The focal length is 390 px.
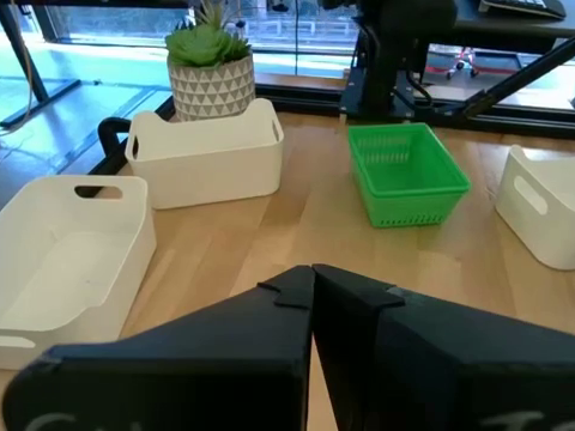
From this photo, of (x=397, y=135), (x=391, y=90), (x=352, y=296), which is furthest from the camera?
(x=391, y=90)

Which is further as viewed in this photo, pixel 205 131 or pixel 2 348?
pixel 205 131

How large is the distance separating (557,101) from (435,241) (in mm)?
463

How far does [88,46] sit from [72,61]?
0.387 meters

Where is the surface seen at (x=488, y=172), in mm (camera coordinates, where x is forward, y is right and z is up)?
(570, 290, 62)

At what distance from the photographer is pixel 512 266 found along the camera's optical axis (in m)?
0.432

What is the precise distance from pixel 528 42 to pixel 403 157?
639 mm

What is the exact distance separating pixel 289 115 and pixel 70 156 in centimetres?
174.8

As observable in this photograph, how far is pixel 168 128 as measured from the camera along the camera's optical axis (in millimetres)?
553

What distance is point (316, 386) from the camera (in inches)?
13.01

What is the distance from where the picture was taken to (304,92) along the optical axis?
740 mm

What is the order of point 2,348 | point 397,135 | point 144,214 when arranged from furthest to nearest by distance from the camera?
point 397,135
point 144,214
point 2,348

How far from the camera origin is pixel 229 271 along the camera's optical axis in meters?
0.425

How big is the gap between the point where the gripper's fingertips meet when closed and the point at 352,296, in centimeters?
3.3

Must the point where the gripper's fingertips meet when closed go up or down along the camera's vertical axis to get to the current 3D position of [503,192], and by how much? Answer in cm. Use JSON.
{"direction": "up", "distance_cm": 4.9}

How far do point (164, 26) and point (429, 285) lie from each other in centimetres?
340.4

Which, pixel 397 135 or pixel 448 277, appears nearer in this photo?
pixel 448 277

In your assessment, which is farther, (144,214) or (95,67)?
(95,67)

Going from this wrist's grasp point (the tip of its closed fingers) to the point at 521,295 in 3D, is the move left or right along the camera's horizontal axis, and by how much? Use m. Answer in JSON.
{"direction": "right", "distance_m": 0.234}

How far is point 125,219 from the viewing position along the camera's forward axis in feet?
1.450

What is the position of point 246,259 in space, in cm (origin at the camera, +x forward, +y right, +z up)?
(43.9, -4.7, -5.0)

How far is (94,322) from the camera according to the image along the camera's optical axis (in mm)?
310

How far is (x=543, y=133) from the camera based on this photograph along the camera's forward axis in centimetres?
64.8

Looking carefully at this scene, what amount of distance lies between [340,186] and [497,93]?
324 millimetres

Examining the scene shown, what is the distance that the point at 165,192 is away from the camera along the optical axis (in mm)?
481

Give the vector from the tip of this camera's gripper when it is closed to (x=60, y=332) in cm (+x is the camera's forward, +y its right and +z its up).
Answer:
(17.5, -17.8, -6.8)

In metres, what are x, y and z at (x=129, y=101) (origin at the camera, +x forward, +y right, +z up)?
(2.529, -1.043, 0.756)
